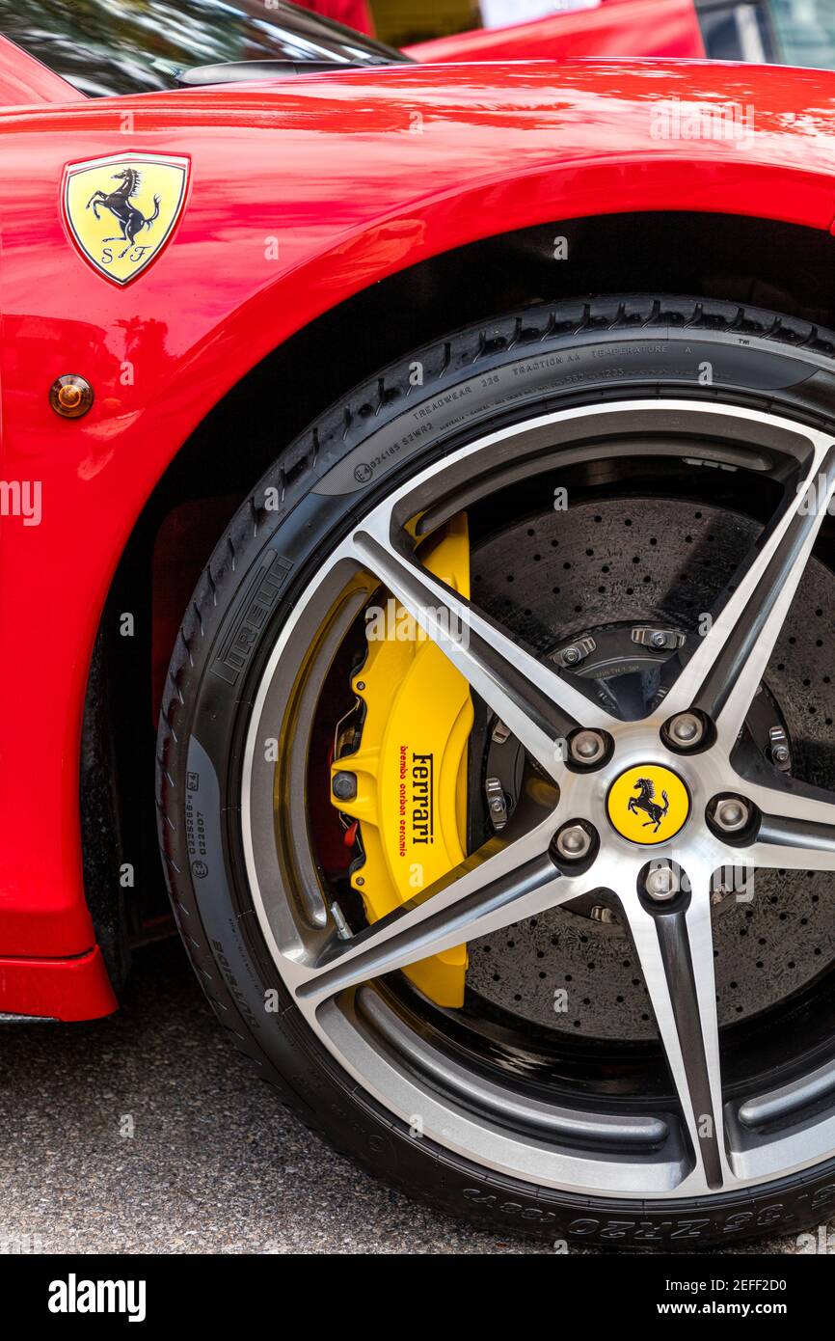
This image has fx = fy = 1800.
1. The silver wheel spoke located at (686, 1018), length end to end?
Around 19 centimeters.
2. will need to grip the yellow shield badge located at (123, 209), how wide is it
Around 8 centimeters.
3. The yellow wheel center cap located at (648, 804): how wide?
Around 6 centimeters.
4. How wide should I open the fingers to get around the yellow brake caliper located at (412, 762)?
Around 9 centimeters.
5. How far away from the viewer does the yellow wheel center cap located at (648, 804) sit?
Around 120 centimeters.
